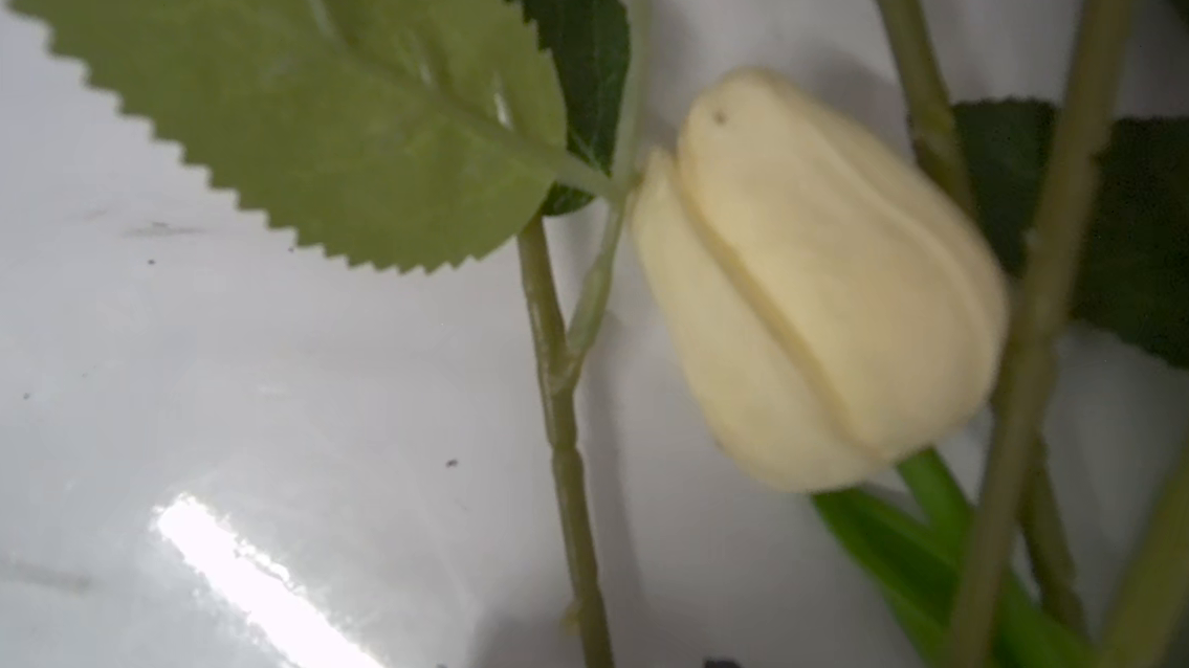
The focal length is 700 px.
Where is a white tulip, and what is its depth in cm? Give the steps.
Pixel: (826, 283)
Opposite edges: (715, 83), (911, 452)
Size in pixels = sqrt((911 - 715)**2 + (452 - 83)**2) = 418 px
Real size ~ 4.0 cm
Depth = focal length * real size / size in pixels = 700 * 4.0 / 418 = 6.7 cm
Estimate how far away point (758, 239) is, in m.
0.068
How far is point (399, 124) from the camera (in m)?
0.065
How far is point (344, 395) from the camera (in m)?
0.103
